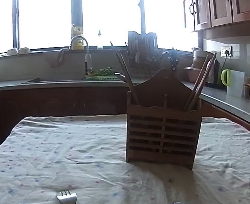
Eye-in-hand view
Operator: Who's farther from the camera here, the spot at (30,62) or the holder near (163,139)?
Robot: spot at (30,62)
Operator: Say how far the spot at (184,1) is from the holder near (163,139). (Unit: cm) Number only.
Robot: 193.9
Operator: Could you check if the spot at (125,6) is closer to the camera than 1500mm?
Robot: no
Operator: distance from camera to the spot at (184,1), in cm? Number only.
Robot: 190.0
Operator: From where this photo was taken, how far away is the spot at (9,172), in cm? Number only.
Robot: 32.8
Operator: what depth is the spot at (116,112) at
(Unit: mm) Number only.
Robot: 1486
